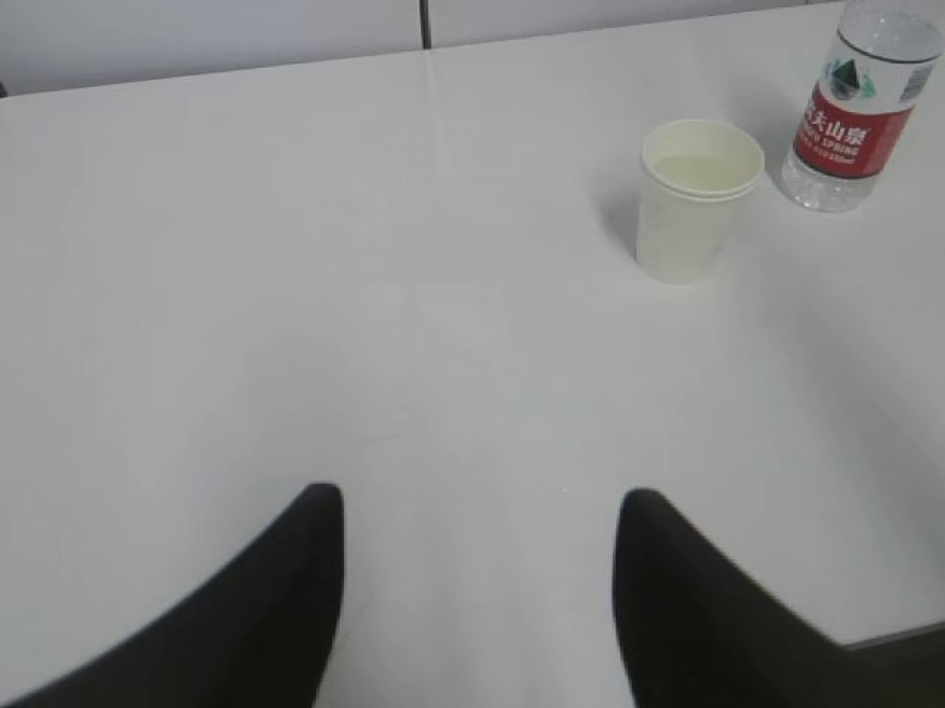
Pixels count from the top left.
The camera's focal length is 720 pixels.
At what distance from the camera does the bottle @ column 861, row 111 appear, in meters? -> It's roughly 0.456 meters from the lens.
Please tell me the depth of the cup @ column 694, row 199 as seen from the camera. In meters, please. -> About 0.405 meters.
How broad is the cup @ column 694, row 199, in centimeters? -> Best guess: 5.8 centimeters.
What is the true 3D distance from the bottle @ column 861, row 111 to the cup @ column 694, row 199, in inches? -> Approximately 5.7 inches.
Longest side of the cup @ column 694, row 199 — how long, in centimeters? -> 9.9 centimeters end to end.
